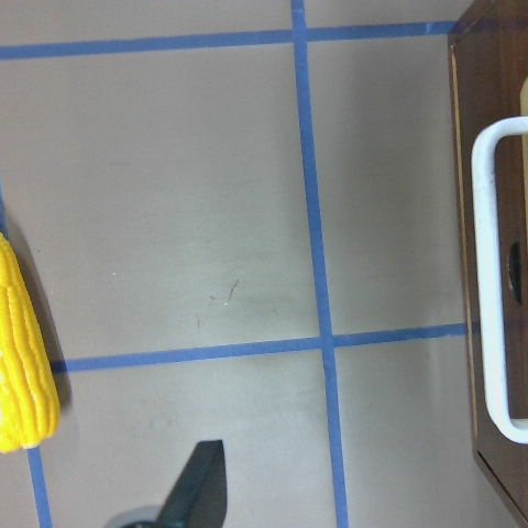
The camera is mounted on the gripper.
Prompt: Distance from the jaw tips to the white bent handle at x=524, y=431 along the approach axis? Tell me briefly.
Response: 10.2 cm ahead.

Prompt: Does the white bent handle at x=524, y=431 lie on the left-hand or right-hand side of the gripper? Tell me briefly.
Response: Right!

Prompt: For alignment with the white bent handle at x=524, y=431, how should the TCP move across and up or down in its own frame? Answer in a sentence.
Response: Shift 8.4 cm right and 4.1 cm down.

